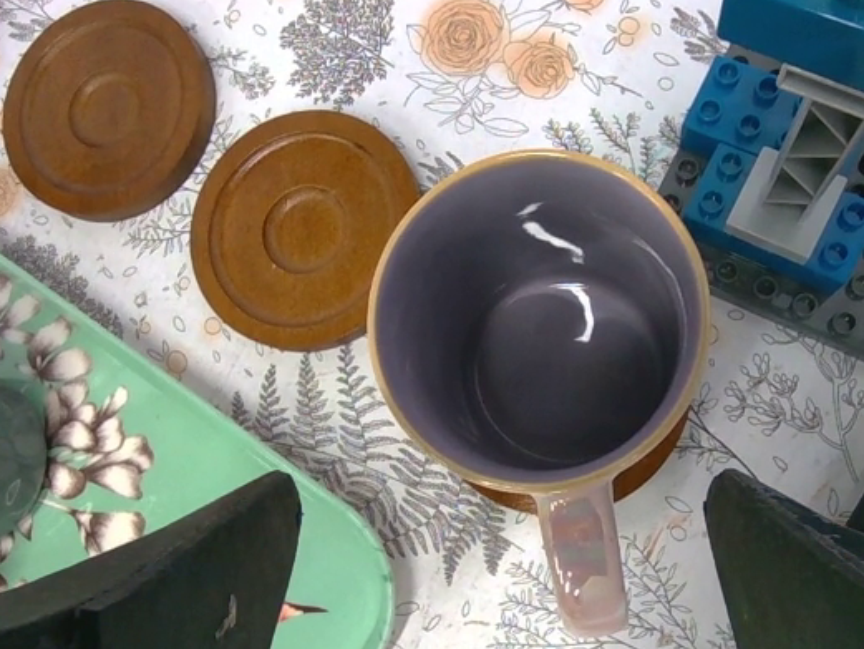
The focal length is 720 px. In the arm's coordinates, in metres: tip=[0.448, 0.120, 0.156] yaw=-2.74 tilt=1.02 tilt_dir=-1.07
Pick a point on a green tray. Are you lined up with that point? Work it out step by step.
Green tray: at (160, 455)
Where the gripper would land if lowered straight down: (522, 488)
Gap right in the picture ≈ -0.186 m
Gap up in the picture ≈ 0.018 m
Picture right, in the arm's axes = (cos(yaw), sin(yaw)) = (cos(-2.74), sin(-2.74)) = (-0.920, -0.391)
Picture up, in the arm's axes = (-sin(yaw), cos(yaw)) = (0.391, -0.920)
Move = gap right × picture right + gap up × picture up = -0.186 × (-0.920, -0.391) + 0.018 × (0.391, -0.920) = (0.178, 0.056) m
Goal = tip + move = (0.448, 0.120) + (0.178, 0.056) = (0.626, 0.176) m
Distance to move = √(0.178² + 0.056²) = 0.187 m
Lined up (within 0.02 m)? 0.187 ≥ 0.02, so no
